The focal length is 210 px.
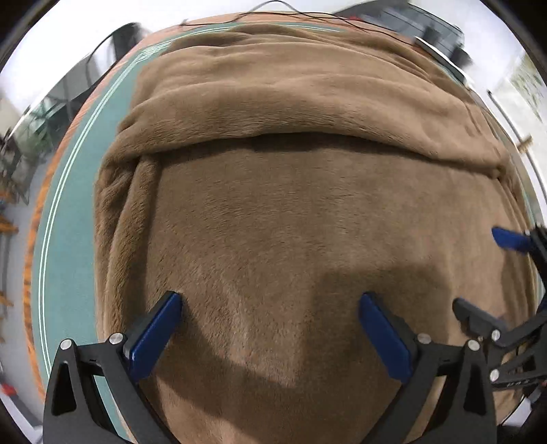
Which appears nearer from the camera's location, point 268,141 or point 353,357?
point 353,357

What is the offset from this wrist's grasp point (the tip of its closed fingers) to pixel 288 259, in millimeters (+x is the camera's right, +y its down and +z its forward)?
(9, -22, -29)

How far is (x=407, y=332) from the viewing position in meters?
0.06

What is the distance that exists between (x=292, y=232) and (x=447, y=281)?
107 mm

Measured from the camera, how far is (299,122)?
0.350ft

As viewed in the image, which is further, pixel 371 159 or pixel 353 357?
pixel 371 159

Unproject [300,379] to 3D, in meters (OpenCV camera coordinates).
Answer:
(0.015, 0.073, 0.085)

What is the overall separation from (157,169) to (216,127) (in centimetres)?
4.6

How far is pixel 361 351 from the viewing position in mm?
88

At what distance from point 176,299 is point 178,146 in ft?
0.28

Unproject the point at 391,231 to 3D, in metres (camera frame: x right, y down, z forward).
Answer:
(0.070, -0.001, 0.106)

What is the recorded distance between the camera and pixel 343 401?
0.08 metres

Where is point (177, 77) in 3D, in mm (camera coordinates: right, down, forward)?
(-78, -131, 129)

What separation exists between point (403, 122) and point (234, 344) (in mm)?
179

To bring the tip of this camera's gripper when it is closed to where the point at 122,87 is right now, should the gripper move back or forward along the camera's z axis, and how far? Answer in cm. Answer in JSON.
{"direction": "forward", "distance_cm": 5.6}

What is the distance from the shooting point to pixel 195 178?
0.12 metres

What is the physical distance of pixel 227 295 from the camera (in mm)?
97

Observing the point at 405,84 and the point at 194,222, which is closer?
the point at 194,222

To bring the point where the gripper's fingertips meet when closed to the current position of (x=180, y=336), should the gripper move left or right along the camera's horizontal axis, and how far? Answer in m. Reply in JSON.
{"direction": "left", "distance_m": 0.045}

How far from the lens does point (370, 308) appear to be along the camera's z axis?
84mm

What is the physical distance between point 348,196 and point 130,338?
12.7 cm

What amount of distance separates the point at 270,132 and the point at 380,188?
0.07 metres

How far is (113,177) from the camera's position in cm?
10.7

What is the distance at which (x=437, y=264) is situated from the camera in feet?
0.33

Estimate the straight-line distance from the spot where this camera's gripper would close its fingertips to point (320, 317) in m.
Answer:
0.04
